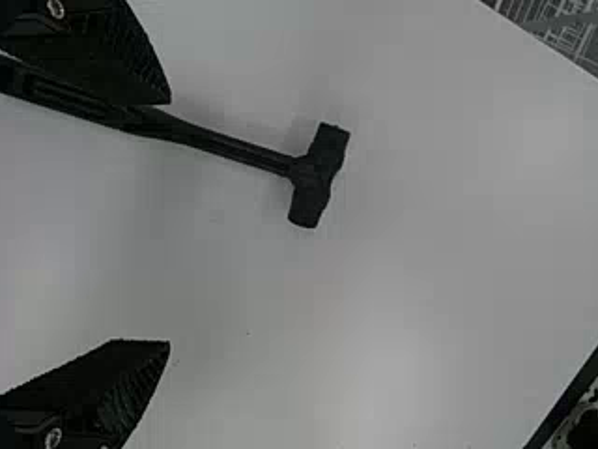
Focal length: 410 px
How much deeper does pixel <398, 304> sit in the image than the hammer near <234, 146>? 77 mm
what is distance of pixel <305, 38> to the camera 255 mm
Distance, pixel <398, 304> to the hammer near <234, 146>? 187 mm
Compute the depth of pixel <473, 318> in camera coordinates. 354 mm
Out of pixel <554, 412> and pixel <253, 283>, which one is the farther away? pixel <554, 412>
